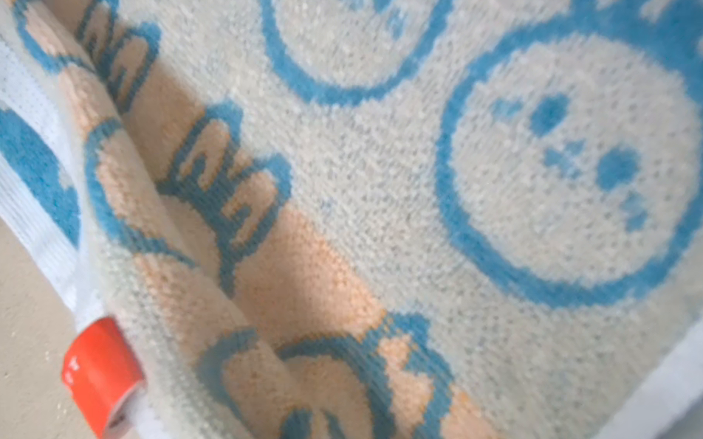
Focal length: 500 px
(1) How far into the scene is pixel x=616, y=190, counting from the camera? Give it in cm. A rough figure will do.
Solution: 9 cm.
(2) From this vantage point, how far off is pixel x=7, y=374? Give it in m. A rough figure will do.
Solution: 0.16 m.
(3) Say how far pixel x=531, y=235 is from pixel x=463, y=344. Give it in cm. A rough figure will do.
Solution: 2 cm.
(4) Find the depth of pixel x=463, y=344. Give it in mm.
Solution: 96 mm.
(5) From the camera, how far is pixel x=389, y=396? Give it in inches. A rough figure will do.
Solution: 4 in.
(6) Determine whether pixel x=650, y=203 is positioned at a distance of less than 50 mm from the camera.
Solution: Nope.
